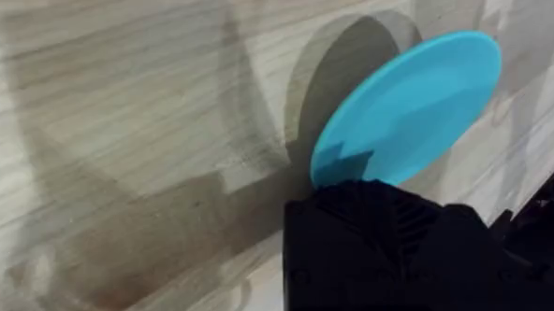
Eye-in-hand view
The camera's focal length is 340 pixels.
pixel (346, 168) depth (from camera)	18.8 cm
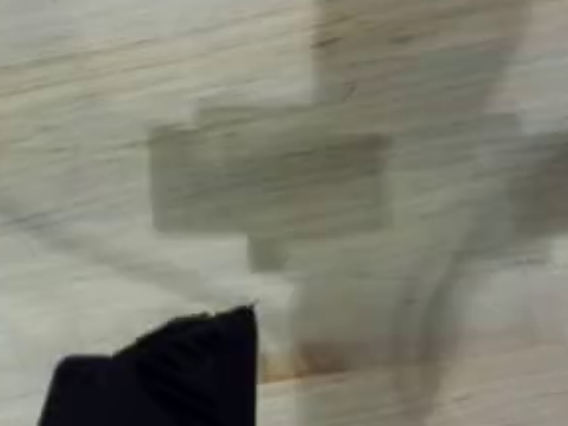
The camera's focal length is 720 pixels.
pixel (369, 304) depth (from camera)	31.9 cm
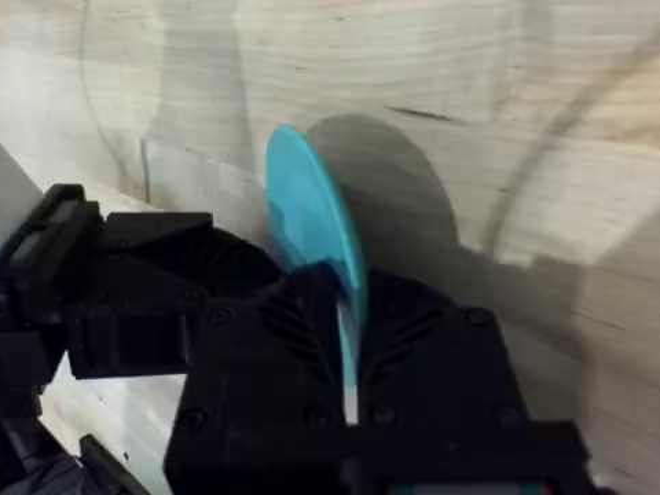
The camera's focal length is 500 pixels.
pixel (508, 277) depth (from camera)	19.4 cm
